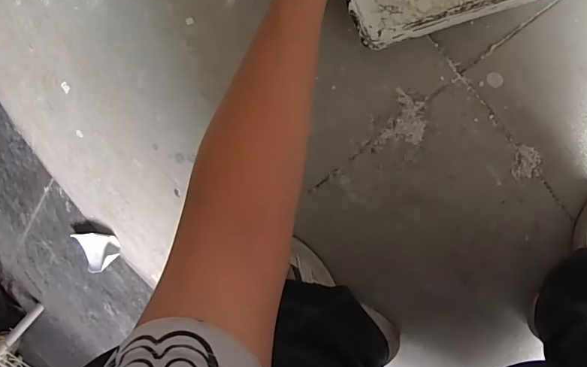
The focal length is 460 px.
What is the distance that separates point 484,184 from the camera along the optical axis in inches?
20.44

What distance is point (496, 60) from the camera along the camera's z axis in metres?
0.455

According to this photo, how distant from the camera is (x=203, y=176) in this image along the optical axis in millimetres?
317

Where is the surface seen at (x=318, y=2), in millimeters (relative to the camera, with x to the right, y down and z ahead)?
(16, -155, 378)

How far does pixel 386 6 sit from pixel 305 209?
28.2 centimetres

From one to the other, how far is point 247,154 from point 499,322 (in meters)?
0.494

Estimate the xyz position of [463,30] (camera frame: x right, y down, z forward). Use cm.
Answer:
(17.8, -16.5, 45.3)

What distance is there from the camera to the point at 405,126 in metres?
0.518

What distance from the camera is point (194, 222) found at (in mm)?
299

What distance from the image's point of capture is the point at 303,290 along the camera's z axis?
55.6 cm

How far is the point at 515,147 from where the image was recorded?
48.8cm

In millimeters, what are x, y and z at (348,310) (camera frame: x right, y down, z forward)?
(67, 165, 584)

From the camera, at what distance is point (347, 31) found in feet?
1.601

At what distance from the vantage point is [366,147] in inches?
21.40
